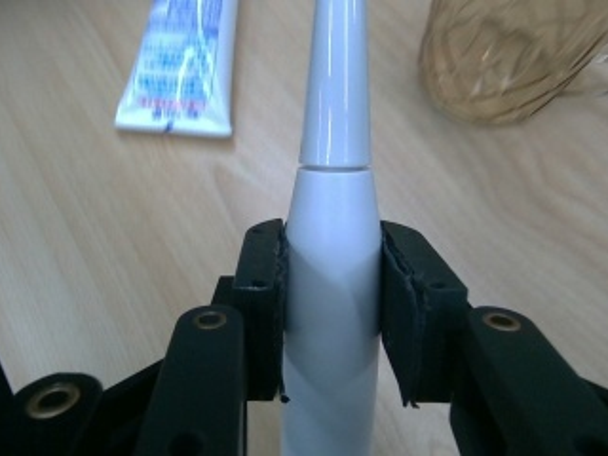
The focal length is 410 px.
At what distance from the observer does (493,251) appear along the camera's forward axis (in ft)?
0.61

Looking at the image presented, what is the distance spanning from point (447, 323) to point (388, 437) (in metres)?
0.11

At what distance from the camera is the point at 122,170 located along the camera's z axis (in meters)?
0.21

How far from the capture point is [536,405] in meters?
0.05

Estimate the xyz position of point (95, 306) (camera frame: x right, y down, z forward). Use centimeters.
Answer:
(-9.4, 3.6, 18.4)

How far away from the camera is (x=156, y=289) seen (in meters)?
0.19

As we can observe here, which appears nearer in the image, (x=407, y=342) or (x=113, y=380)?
(x=407, y=342)

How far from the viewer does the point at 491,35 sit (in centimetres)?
16.1

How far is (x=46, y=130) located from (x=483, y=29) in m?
0.22

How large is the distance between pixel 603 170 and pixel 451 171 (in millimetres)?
71

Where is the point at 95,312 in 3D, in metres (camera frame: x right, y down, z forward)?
(-0.094, 0.038, 0.183)

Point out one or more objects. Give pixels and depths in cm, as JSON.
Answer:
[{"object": "toothbrush", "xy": [333, 236], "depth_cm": 8.9}]

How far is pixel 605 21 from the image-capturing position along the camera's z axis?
15.0 cm

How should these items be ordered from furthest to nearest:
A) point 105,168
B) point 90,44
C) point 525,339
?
point 90,44, point 105,168, point 525,339

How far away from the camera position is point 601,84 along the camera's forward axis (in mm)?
213

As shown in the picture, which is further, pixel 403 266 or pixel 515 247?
pixel 515 247

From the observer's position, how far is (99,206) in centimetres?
20.1

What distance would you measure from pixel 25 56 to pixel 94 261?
13.8 cm
